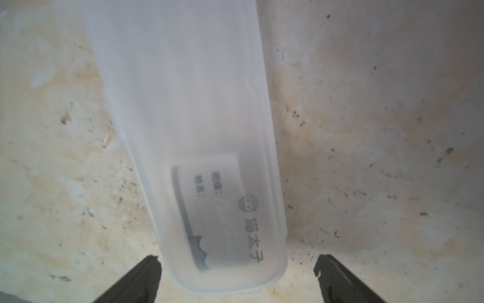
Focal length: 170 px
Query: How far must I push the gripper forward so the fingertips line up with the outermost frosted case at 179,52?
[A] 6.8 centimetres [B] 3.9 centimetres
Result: B
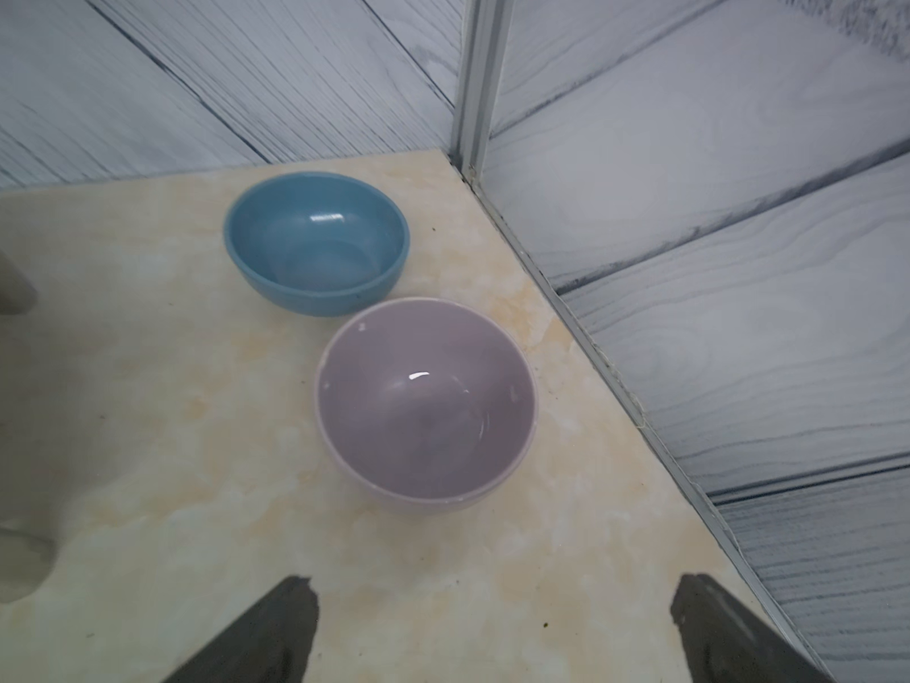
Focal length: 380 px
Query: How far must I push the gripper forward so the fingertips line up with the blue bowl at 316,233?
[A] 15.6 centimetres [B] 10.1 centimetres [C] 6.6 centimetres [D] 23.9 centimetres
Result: D
